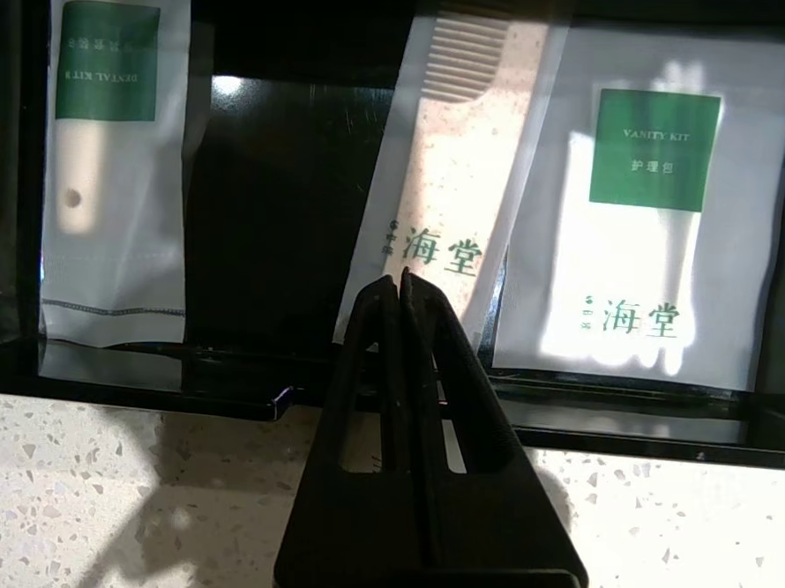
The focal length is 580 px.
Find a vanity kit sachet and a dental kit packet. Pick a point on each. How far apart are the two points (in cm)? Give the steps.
Vanity kit sachet: pixel (650, 220), depth ≈ 14.7 cm
Dental kit packet: pixel (113, 175), depth ≈ 15.3 cm
Gap in the image plane ≈ 14.1 cm
Depth gap = 15.3 - 14.7 = 0.6 cm
Total distance = √(gap in the image plane² + depth gap²) = √(14.1² + 0.6²) = 14.1 cm
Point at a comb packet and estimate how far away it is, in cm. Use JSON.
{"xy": [444, 175], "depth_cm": 15.0}
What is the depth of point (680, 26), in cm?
14.3
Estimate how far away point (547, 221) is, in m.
0.150
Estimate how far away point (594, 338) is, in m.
0.153
